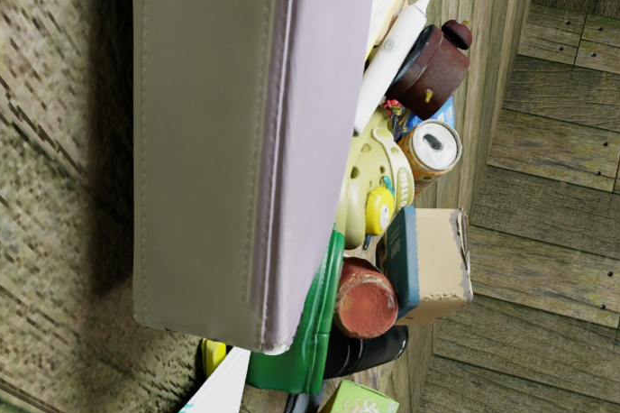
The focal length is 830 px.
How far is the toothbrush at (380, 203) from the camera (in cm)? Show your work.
Edge pixels: (385, 128), (377, 235)
Real size parallel to the image plane: about 14.0 cm
Apparent size = sqrt((385 - 377)^2 + (235 - 128)^2) = 107 px
Distance = focal length * real size / apparent size = 830 * 14.0 / 107 = 108.6 cm
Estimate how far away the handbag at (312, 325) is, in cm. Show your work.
Edge pixels: (335, 230), (309, 394)
Real size parallel to the image plane: about 12.8 cm
Apparent size = sqrt((335 - 309)^2 + (394 - 230)^2) = 166 px
Distance = focal length * real size / apparent size = 830 * 12.8 / 166 = 64.0 cm
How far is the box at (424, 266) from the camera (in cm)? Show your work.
Edge pixels: (424, 208), (424, 324)
Real size parallel to the image plane: about 10.4 cm
Apparent size = 324 - 208 = 116 px
Distance = focal length * real size / apparent size = 830 * 10.4 / 116 = 74.4 cm
